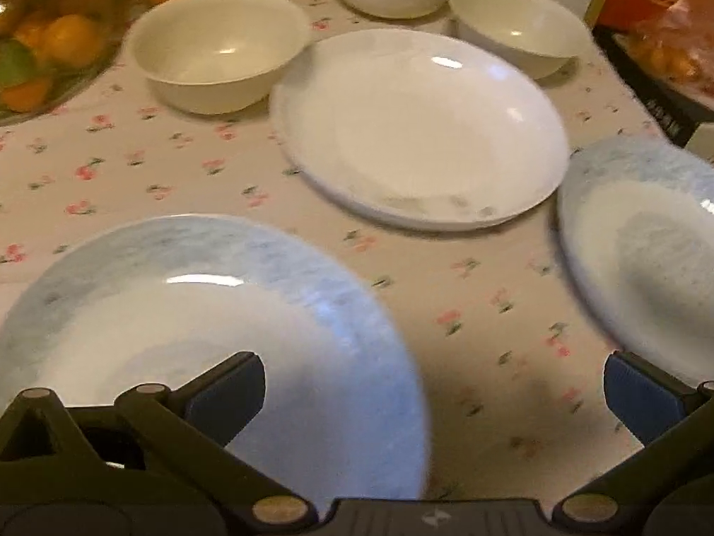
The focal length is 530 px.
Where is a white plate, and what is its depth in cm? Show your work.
Location: (420, 130)
Edges: (280, 84), (561, 178)
Apparent span = sqrt((561 - 280)^2 + (178 - 84)^2) = 296 px
Real span: about 17.0 cm
Distance = focal length * real span / apparent span = 530 * 17.0 / 296 = 30.4 cm
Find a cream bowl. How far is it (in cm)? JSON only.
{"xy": [514, 22], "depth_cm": 41.3}
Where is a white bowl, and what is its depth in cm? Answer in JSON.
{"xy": [212, 54], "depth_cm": 32.0}
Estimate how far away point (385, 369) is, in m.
0.20
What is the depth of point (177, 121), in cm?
28.7
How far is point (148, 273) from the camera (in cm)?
20.6
